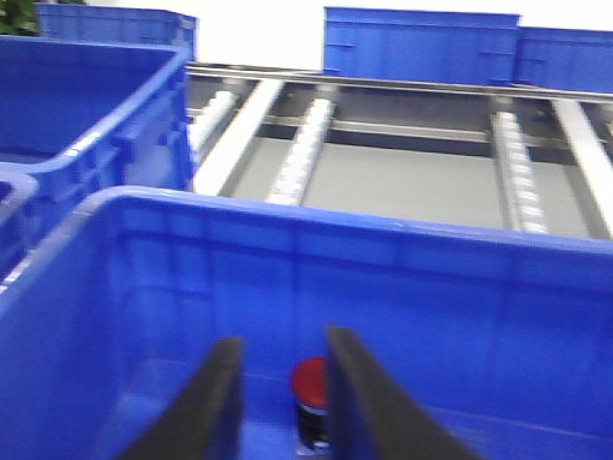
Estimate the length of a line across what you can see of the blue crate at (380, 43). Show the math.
Physical size ≈ 41.9 cm
Edges: (325, 42), (515, 50)
Apparent size = √((515 − 325)² + (50 − 42)²) = 190 px
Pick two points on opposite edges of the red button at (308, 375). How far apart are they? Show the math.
Physical size ≈ 3.2 cm
Edges: (308, 358), (308, 406)
Apparent size = 406 − 358 = 48 px
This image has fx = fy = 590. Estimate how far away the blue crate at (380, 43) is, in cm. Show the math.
Distance from the camera = focal length × physical size ÷ apparent size = 590 × 41.9 ÷ 190 = 130.1 cm
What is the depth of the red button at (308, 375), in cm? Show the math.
Distance from the camera = focal length × physical size ÷ apparent size = 590 × 3.2 ÷ 48 = 39.3 cm
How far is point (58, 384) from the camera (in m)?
0.374
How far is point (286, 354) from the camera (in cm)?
46.1
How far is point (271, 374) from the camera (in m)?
0.477
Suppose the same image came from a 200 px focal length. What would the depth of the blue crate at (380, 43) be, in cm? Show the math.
Distance from the camera = focal length × physical size ÷ apparent size = 200 × 41.9 ÷ 190 = 44.1 cm
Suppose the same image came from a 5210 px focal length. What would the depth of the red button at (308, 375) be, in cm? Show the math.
Distance from the camera = focal length × physical size ÷ apparent size = 5210 × 3.2 ÷ 48 = 347.3 cm
